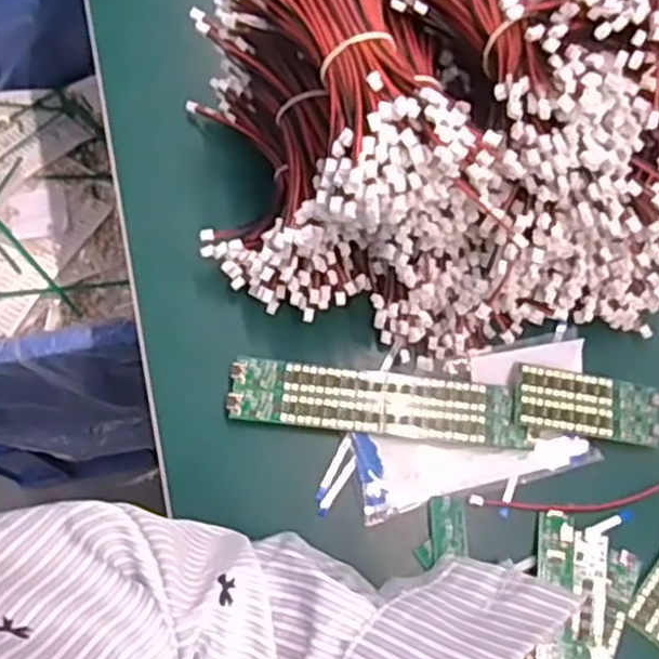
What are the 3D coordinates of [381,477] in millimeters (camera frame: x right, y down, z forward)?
(28, 80, 420)

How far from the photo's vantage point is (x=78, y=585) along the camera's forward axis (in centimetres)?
26.4

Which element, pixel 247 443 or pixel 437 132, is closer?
pixel 437 132

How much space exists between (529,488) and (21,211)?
0.568 m

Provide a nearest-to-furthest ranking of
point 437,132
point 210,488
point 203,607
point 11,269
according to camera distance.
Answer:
point 203,607, point 437,132, point 210,488, point 11,269

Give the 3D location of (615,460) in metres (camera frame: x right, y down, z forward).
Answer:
(0.158, 0.073, 0.434)

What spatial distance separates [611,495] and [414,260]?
168mm

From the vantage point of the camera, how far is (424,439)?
0.424 metres

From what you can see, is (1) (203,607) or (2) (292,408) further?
(2) (292,408)

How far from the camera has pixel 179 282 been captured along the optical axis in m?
0.444

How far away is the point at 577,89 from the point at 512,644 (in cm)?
22.1

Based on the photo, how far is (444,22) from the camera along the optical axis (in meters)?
0.393

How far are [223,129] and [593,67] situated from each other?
0.227m

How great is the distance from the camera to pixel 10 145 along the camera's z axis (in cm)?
79.2

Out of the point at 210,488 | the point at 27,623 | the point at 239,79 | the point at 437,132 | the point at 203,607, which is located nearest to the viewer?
the point at 27,623

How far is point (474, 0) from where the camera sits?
379mm

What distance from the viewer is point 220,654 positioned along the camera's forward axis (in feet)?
0.942

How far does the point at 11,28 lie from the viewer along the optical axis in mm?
749

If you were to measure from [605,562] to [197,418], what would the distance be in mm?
228

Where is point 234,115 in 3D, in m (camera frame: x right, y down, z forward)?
(-0.059, -0.132, 0.469)

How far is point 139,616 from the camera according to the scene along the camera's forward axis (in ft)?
0.887

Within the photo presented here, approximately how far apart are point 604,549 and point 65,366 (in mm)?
412

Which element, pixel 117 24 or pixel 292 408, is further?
pixel 117 24
